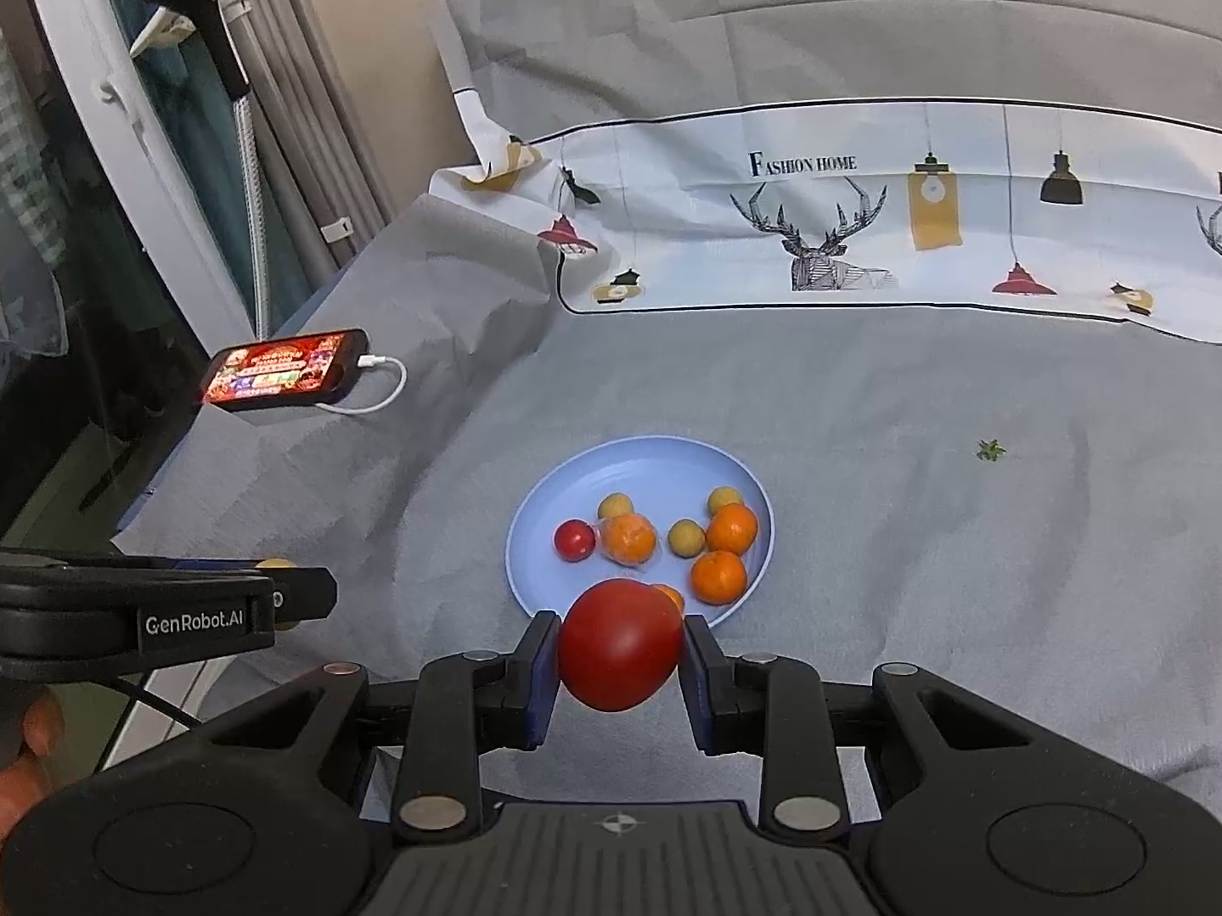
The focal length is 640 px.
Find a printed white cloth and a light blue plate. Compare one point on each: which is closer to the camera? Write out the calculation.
Printed white cloth: at (926, 209), depth ≈ 63.9 cm
Light blue plate: at (621, 463), depth ≈ 53.1 cm
Depths: 53.1 < 63.9
Closer to the camera: light blue plate
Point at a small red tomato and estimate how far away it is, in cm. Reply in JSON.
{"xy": [574, 540], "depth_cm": 47.0}
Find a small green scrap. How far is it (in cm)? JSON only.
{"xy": [988, 448], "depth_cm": 46.5}
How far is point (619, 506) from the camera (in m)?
0.483
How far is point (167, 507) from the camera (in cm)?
36.2
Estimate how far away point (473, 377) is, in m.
0.584
